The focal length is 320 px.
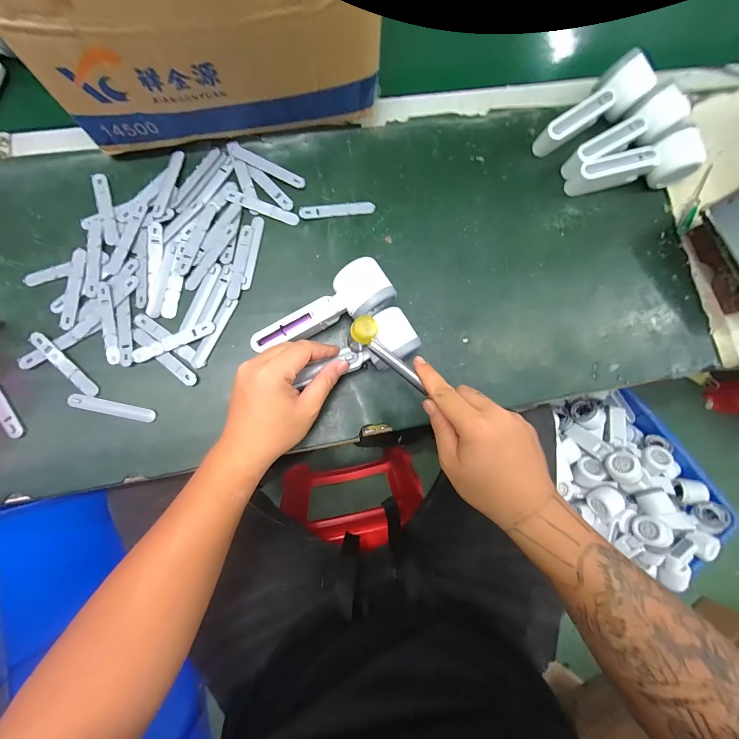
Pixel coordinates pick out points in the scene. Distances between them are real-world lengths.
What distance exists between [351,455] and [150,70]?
993mm

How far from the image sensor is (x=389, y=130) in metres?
0.431

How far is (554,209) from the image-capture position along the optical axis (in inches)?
17.49

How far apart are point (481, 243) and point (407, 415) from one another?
246mm

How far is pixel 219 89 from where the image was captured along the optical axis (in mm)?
330

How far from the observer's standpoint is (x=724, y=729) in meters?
0.216

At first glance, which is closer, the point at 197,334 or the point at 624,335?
the point at 197,334

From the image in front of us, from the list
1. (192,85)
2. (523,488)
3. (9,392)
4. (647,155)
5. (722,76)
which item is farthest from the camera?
(722,76)

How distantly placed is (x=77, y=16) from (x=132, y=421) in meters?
0.361

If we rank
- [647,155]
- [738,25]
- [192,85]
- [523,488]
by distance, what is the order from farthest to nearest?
[738,25] > [647,155] > [192,85] > [523,488]

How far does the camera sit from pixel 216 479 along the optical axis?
0.281 metres

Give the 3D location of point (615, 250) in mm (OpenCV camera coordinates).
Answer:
(335, -161, 439)

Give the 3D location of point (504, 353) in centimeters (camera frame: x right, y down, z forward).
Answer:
(17.1, -2.0, 41.0)

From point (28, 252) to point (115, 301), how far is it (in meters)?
0.122

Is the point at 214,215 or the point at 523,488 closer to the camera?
the point at 523,488

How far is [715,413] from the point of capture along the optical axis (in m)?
1.202

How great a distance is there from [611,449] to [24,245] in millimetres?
1046

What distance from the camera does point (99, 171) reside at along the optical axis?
0.394 meters

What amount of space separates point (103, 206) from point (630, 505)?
1103mm

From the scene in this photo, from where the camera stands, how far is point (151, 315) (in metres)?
0.379

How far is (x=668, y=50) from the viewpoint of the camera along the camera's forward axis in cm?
132.1

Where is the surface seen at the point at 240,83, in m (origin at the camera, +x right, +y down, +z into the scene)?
(-0.131, -0.291, 0.328)

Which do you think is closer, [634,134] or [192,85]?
[192,85]
